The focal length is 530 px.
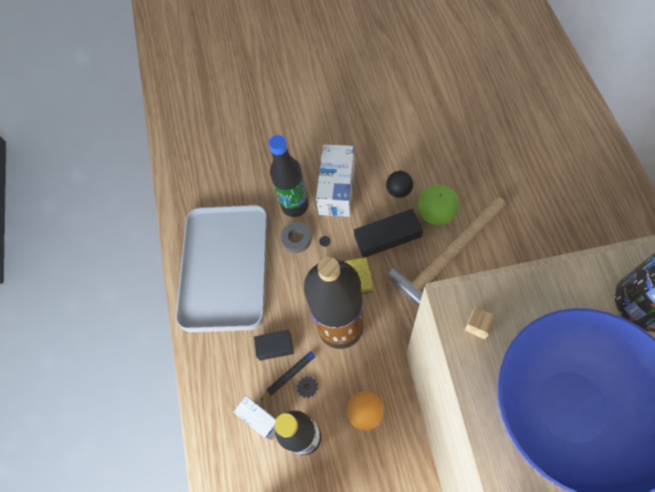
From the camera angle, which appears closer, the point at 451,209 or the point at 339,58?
the point at 451,209

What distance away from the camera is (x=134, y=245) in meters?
1.87

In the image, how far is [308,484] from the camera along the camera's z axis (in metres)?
0.91

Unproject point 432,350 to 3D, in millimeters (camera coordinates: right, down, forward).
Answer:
(136, 135, 688)

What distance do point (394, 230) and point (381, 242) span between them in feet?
0.12

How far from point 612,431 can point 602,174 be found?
701 mm

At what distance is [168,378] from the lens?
5.472 feet

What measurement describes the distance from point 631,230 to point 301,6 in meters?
0.94

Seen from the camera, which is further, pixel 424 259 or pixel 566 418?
pixel 424 259

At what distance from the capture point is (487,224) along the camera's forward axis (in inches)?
42.06

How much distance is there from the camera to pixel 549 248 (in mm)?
1052

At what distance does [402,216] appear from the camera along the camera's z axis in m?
1.07

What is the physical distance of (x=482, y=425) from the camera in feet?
1.91

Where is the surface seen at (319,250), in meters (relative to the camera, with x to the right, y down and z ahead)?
(-0.016, 0.009, 1.088)

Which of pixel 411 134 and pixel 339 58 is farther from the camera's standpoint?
pixel 339 58

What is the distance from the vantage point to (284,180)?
3.253 feet

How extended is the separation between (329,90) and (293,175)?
357 millimetres
